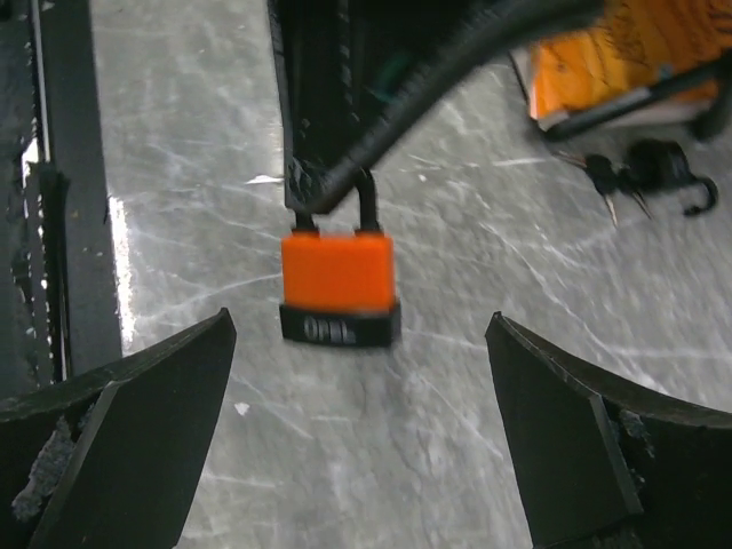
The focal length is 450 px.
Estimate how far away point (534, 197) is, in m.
0.43
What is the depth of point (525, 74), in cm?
44.0
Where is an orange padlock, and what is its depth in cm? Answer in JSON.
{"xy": [341, 303], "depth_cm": 16.1}
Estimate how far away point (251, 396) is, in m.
0.32
